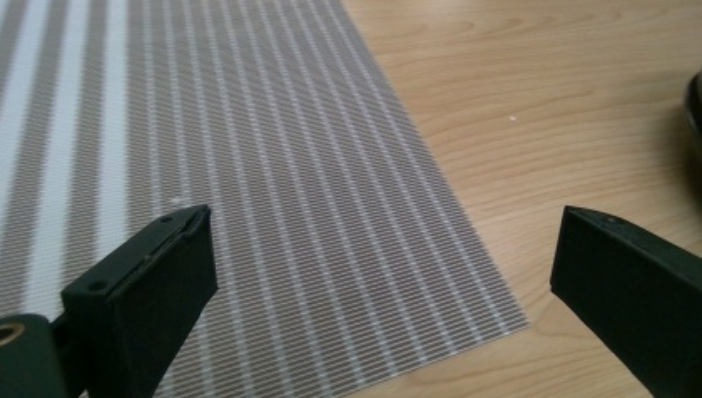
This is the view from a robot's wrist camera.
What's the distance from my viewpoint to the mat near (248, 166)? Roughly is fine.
18 cm
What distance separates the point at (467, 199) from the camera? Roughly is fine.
19 cm
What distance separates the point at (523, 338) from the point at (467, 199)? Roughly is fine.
7 cm
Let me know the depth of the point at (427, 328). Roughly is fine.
15 cm
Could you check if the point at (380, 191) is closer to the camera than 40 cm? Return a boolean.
True
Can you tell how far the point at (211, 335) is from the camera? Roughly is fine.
13 cm
